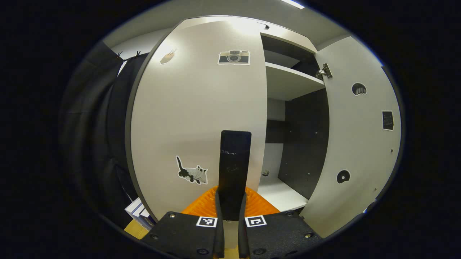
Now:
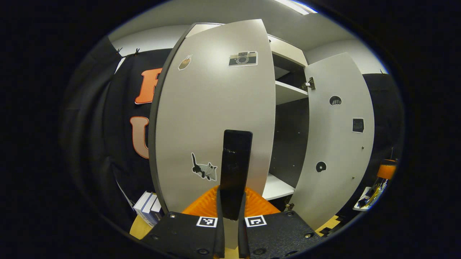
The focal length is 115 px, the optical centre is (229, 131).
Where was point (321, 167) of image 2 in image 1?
[344, 177]
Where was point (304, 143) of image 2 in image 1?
[323, 146]
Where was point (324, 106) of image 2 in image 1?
[346, 97]
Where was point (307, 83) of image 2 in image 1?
[321, 71]
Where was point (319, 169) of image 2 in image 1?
[341, 180]
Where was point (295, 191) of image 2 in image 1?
[309, 203]
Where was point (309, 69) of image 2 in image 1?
[320, 55]
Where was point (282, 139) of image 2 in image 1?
[296, 140]
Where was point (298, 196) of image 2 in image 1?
[310, 210]
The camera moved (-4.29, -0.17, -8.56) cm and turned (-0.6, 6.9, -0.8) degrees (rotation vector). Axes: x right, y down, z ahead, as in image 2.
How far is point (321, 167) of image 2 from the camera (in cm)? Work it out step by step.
Match in image 1: (344, 177)
Lens distortion: too large to triangulate
Depth ≈ 27.6 cm
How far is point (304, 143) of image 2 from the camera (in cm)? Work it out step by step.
Match in image 1: (323, 146)
Lens distortion: too large to triangulate
Depth ≈ 38.7 cm
